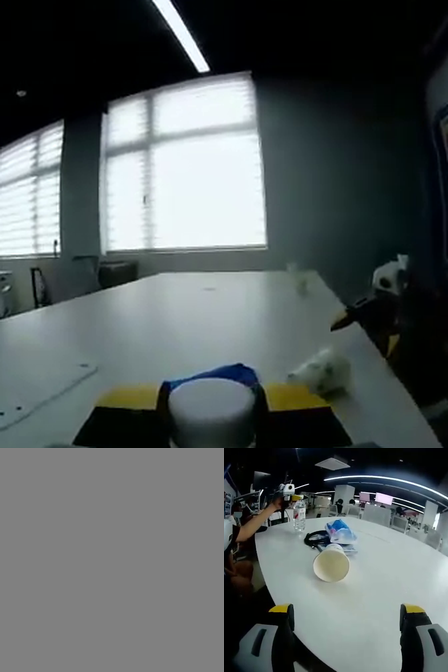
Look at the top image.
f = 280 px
Query: what depth is the spot at (48, 151) at
(Unit: m) Answer in JSON.
Result: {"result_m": 3.10}
Query: Which is closest to the camera between the spot at (157, 23) and the spot at (51, 196)? Answer in JSON.
Result: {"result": "spot at (157, 23)"}
Query: Out of the spot at (379, 151) and the spot at (163, 144), which one is the farther away? Answer in JSON.
Result: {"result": "spot at (163, 144)"}
Query: Any idea how far the spot at (157, 23) is from the spot at (25, 259) (m)? Answer in JSON.
Result: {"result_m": 3.24}
Query: Guess how far the spot at (156, 105) is from the lens. (Unit: m) Answer in JSON.
Result: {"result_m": 2.80}
Query: Depth estimate for the spot at (25, 259), please. (Unit: m) Answer in JSON.
Result: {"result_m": 3.10}
Query: Report the point-to-point distance between the spot at (48, 151) and the spot at (51, 196). (Unit: m) Answer in JSON.
Result: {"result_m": 0.63}
